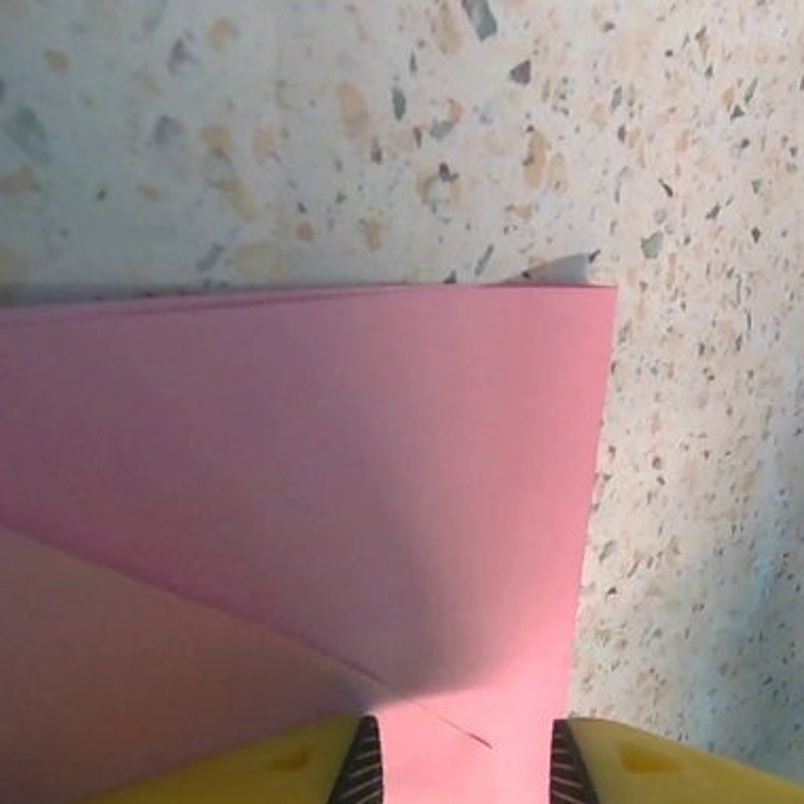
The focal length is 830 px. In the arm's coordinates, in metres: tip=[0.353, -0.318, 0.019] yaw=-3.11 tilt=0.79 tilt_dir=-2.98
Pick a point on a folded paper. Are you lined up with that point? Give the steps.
Folded paper: at (202, 496)
Where the gripper would land if it went straight down: (411, 716)
Offset right in the picture ≈ -0.023 m
Offset up in the picture ≈ 0.037 m
Picture right, in the arm's axes = (cos(yaw), sin(yaw)) = (cos(-3.11), sin(-3.11)) = (-1.000, -0.032)
Picture up, in the arm's axes = (-sin(yaw), cos(yaw)) = (0.032, -1.000)
Move = offset right × picture right + offset up × picture up = -0.023 × (-1.000, -0.032) + 0.037 × (0.032, -1.000) = (0.024, -0.036) m
New position = tip + move = (0.353, -0.318) + (0.024, -0.036) = (0.377, -0.354) m
Distance to move = √(0.024² + (-0.036)²) = 0.043 m
Lined up (within 0.02 m)? 0.043 ≥ 0.02, so no
